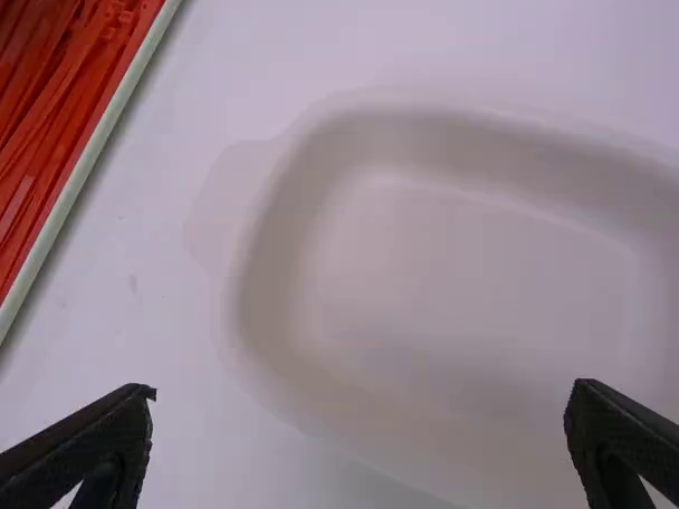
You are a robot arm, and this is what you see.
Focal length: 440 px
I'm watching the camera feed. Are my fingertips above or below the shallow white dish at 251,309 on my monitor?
below

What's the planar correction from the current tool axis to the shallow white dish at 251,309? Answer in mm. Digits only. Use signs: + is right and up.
-46, -31

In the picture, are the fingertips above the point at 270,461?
yes

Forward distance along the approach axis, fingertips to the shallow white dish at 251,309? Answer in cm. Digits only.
8.3

